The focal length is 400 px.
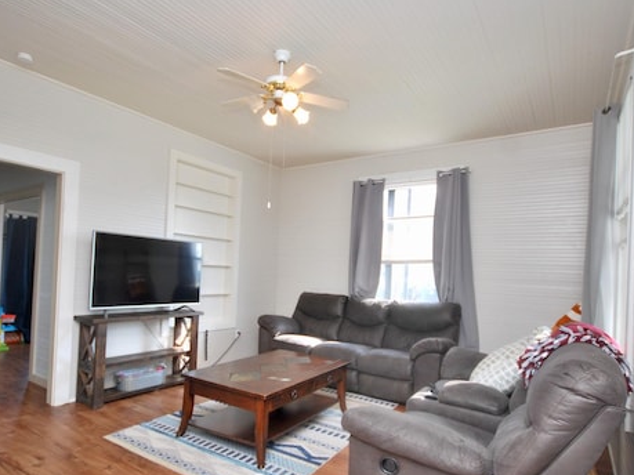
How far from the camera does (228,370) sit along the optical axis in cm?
293

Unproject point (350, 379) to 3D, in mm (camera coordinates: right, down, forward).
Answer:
(326, 1411, 3923)

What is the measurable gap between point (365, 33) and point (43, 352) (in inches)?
160

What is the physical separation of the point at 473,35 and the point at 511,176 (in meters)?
2.07

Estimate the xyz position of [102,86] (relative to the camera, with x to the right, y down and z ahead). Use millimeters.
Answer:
(-1824, -1279, 3419)

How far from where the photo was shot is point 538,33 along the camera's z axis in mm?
2577

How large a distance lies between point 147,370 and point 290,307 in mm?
2257

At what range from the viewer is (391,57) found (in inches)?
113

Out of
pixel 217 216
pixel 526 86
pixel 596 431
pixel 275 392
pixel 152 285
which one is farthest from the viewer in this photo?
pixel 217 216

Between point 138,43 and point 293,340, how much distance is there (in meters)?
3.05

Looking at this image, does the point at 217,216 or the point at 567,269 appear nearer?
the point at 567,269

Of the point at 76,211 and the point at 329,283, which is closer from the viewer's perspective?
the point at 76,211

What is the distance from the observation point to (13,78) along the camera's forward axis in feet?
10.2

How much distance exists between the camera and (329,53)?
2808 mm

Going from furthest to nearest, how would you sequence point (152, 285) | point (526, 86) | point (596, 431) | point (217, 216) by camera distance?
point (217, 216), point (152, 285), point (526, 86), point (596, 431)

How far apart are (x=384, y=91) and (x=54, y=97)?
9.08ft

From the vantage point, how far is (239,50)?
280cm

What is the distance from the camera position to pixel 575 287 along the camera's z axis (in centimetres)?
386

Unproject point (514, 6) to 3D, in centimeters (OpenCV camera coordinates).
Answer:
(110, -128, 233)

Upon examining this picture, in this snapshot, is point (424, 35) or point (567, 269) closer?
point (424, 35)

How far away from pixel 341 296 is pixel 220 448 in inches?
104

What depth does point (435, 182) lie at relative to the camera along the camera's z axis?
472cm

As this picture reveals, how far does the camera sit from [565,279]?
390 centimetres
